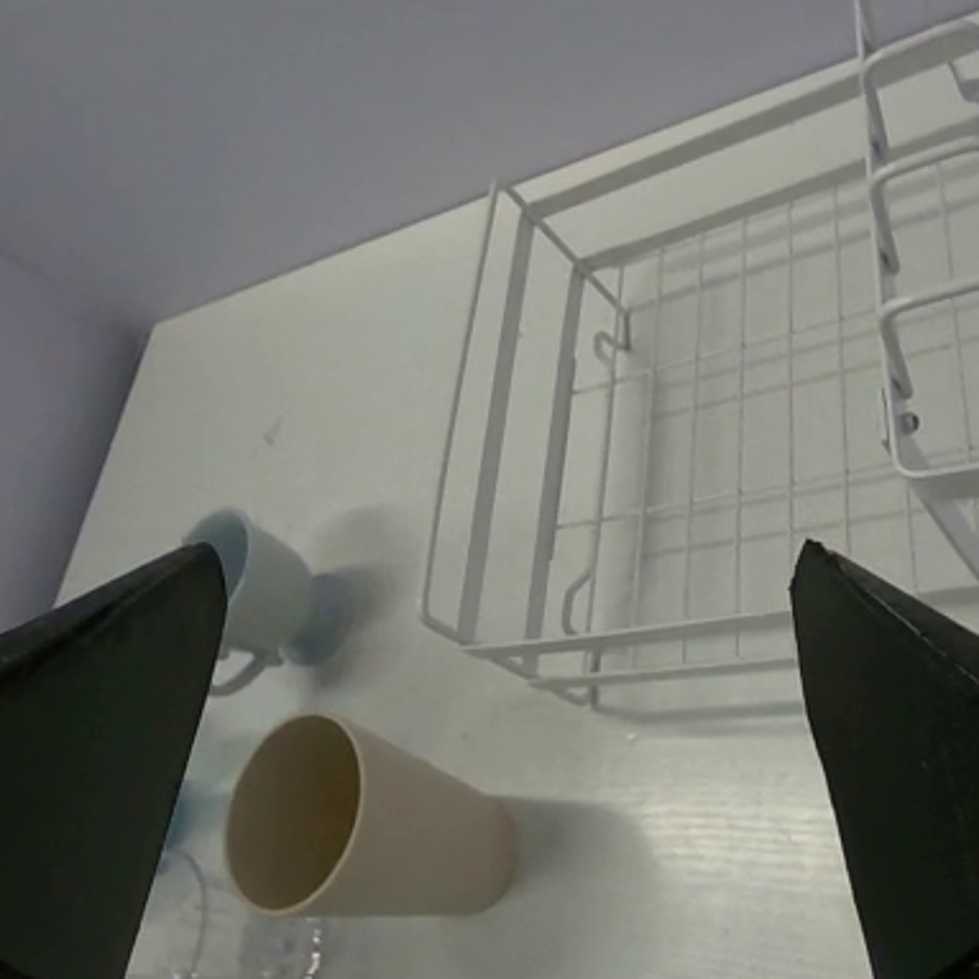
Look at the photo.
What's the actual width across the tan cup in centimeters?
7.8 cm
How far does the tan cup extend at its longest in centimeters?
13.8 cm
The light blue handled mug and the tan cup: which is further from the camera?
the light blue handled mug
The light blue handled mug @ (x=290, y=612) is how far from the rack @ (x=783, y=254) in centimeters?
36.8 cm
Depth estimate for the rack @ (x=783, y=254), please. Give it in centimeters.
58.4 cm
